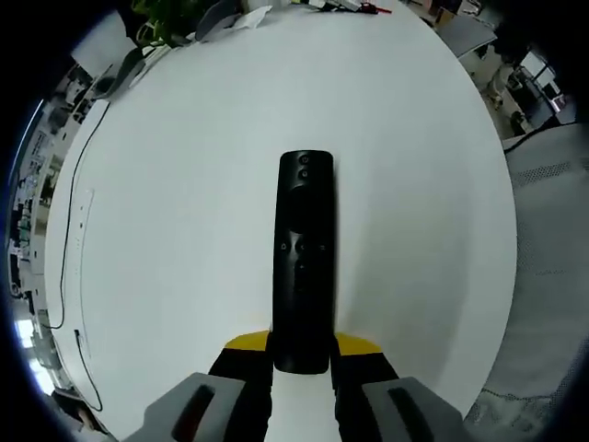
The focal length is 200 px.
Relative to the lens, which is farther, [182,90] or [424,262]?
[182,90]

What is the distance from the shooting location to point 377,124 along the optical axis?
14.2 cm

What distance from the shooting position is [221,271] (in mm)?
132

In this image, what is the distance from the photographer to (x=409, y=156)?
0.448 feet

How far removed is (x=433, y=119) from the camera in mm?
141

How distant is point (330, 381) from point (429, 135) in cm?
23.0

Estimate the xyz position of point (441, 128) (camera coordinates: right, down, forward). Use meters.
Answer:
(0.141, -0.109, 0.140)

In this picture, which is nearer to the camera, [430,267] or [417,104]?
[430,267]

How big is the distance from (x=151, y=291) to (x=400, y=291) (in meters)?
0.211

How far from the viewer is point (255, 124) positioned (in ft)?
0.483

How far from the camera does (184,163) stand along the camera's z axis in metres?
0.146

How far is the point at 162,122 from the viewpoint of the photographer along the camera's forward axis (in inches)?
6.24

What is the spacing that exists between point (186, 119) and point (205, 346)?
0.224 meters

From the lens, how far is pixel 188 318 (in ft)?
0.420

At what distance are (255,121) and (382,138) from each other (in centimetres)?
11.1

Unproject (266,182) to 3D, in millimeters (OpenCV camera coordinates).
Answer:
(-28, -38, 139)

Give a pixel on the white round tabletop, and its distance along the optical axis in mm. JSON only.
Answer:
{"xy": [184, 184], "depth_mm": 143}

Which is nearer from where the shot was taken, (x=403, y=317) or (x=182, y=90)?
(x=403, y=317)
